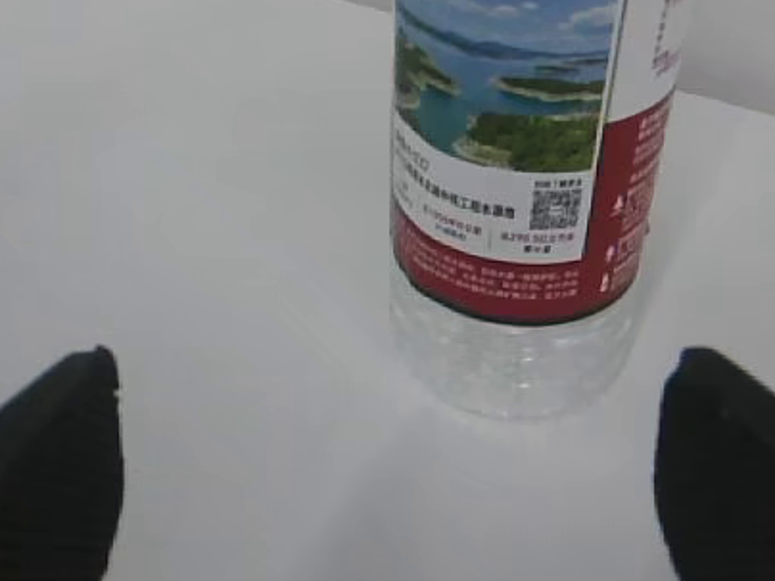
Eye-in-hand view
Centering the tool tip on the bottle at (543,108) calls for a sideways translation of 3 cm to the right.
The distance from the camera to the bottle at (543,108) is 18 cm.
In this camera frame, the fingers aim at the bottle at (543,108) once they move up.
